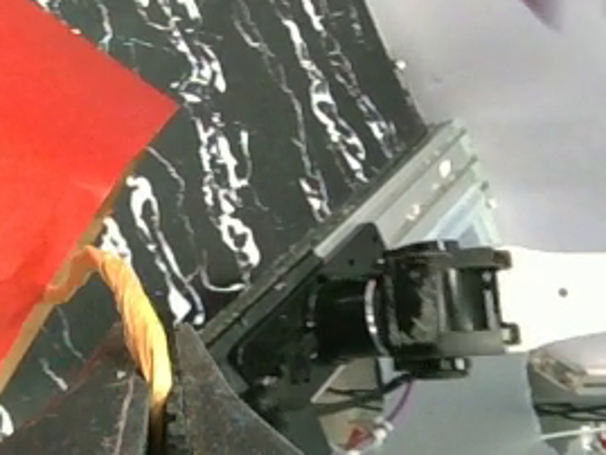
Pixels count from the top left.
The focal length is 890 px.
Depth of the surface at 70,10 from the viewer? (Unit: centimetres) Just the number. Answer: 53
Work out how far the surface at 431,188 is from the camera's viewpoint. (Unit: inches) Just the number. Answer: 32
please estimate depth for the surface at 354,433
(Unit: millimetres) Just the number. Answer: 676
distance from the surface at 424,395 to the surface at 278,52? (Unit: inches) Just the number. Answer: 12
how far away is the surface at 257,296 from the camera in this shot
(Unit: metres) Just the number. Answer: 0.62
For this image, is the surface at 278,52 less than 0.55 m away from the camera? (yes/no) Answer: No.
